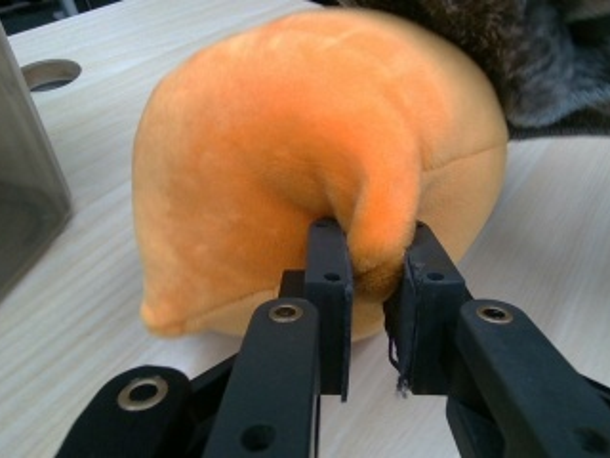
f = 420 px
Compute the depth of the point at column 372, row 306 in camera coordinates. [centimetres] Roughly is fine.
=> Looks like 10 cm.
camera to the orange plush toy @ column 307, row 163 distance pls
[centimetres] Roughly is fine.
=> 10 cm or so.
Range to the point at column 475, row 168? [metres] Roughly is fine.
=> Close to 0.13 m.
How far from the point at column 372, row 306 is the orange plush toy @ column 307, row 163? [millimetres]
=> roughly 38 mm
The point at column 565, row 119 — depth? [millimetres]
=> Maybe 149 mm.
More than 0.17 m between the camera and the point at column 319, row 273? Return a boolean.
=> False
